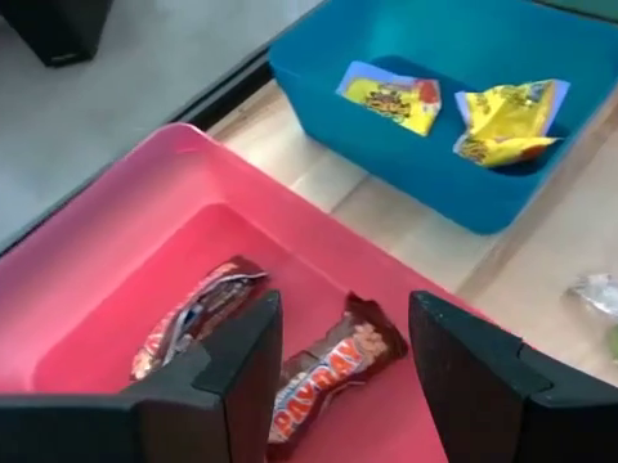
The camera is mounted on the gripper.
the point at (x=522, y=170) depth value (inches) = 10.2
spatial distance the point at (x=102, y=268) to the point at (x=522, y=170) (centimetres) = 27.6
